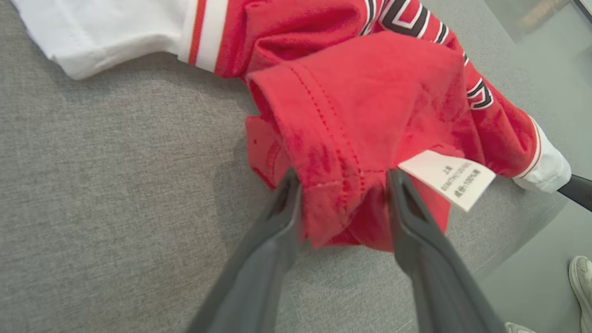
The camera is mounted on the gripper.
From this vantage point, how far off is the spot at (72, 133)?
Answer:
Maybe 13.6 centimeters.
For the log: distance between the spot at (477, 238) and the spot at (72, 133)?
Answer:
approx 27.6 centimeters
Measure the straight-line distance from the spot at (61, 53) to the spot at (135, 89).
Answer:
Straight line: 3.2 centimeters.
For this image, determine the depth of the spot at (317, 328).
Answer:
That's 16.1 centimeters.
closest to cam between the spot at (477, 238) and the spot at (135, 89)?
Answer:
The spot at (135, 89) is closer.
Checking: how far is the spot at (568, 14) from the spot at (317, 328)?
Answer:
Straight line: 373.3 centimeters.
